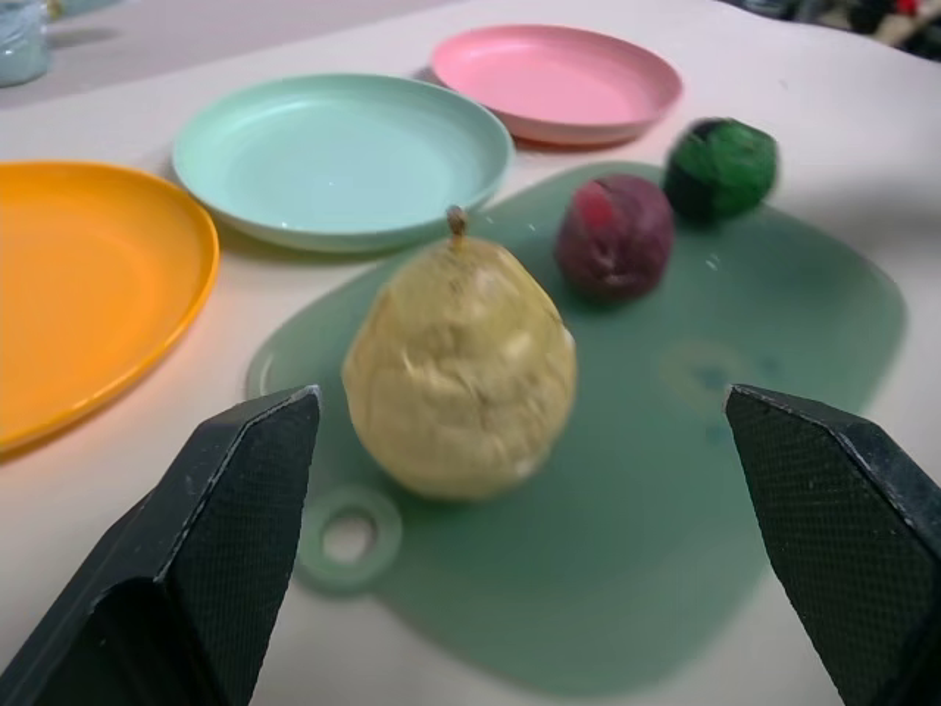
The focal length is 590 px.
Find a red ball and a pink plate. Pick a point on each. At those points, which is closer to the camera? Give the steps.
Red ball: at (615, 234), depth ~ 24.5 cm
Pink plate: at (563, 84), depth ~ 47.2 cm
Comparison: 24.5 < 47.2
Closer: red ball
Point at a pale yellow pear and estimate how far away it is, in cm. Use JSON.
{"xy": [459, 366], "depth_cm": 15.6}
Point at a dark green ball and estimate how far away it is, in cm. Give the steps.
Pixel: (724, 162)
Opposite edges: (666, 170), (775, 170)
Span in the image = 775 - 666 = 109 px
Real span ~ 5.4 cm
Depth = focal length * real span / span in the image = 590 * 5.4 / 109 = 29.2 cm
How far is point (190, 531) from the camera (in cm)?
6.0
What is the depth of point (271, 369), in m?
0.238
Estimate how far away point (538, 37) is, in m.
0.508
